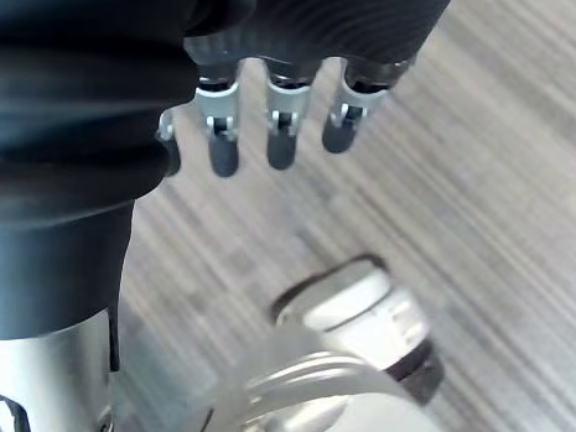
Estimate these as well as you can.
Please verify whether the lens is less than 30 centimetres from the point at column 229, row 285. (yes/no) No
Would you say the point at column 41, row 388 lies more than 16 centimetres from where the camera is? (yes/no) No
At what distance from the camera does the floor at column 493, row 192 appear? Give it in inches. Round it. 23 inches
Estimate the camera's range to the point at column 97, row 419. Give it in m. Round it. 0.09 metres
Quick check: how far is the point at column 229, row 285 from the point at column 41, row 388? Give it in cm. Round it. 52 centimetres
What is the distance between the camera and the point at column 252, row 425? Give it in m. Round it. 0.17 metres
